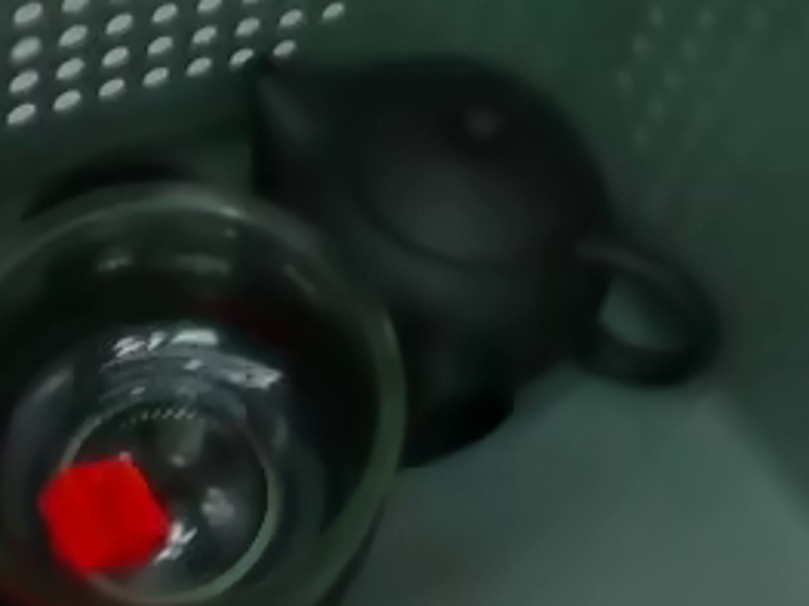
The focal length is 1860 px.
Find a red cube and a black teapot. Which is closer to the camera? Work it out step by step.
Red cube: at (99, 515), depth ≈ 33.7 cm
Black teapot: at (459, 213), depth ≈ 37.9 cm
Comparison: 33.7 < 37.9
Closer: red cube
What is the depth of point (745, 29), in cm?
37.3
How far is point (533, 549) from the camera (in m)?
0.387
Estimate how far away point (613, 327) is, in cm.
41.8
